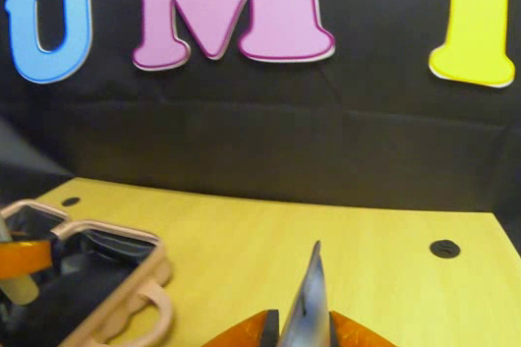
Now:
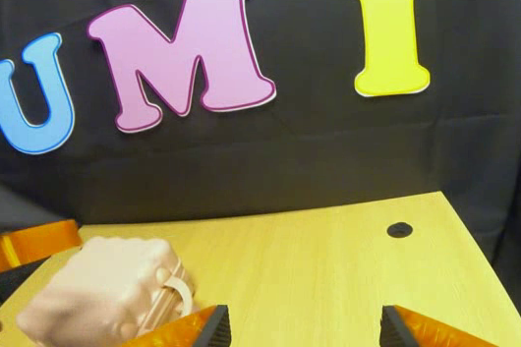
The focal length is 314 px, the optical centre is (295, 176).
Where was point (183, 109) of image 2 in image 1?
[215, 51]
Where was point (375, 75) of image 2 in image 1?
[454, 54]
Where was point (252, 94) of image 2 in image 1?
[303, 47]
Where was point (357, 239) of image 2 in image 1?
[391, 250]
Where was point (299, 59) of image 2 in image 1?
[368, 18]
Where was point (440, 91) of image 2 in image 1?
[520, 94]
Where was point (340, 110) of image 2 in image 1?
[404, 89]
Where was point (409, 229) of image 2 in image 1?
[456, 250]
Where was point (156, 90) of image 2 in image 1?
[189, 25]
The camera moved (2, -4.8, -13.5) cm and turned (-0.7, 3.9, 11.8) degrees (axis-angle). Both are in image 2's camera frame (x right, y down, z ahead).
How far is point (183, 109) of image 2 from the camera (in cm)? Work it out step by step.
In image 1: (215, 51)
Lens distortion: too large to triangulate
Depth by eye: about 58.5 cm
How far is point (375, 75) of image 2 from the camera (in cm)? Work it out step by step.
In image 1: (454, 54)
Lens distortion: too large to triangulate
Depth by eye: about 56.5 cm
